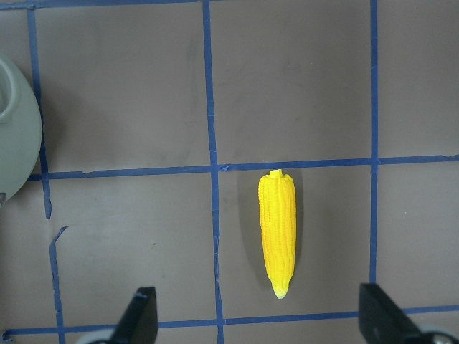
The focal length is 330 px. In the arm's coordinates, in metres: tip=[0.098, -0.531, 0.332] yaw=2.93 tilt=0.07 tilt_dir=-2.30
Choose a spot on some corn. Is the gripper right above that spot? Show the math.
Corn: pixel (276, 188)
Going straight down, the gripper lands at: (233, 202)
Error right in the image ~ 0.056 m
Error up in the image ~ 0.023 m
Image right, in the arm's axes = (cos(yaw), sin(yaw)) = (cos(2.93), sin(2.93)) = (-0.978, 0.210)
Image up, in the arm's axes = (-sin(yaw), cos(yaw)) = (-0.210, -0.978)
Move = error right * image right + error up * image up = 0.056 * (-0.978, 0.210) + 0.023 * (-0.210, -0.978) = (-0.060, -0.011) m
New position = tip + move = (0.098, -0.531) + (-0.060, -0.011) = (0.038, -0.542) m
Distance to move = sqrt((-0.060)**2 + (-0.011)**2) = 0.061 m
Lined up (within 0.02 m)? 0.061 >= 0.02, so no
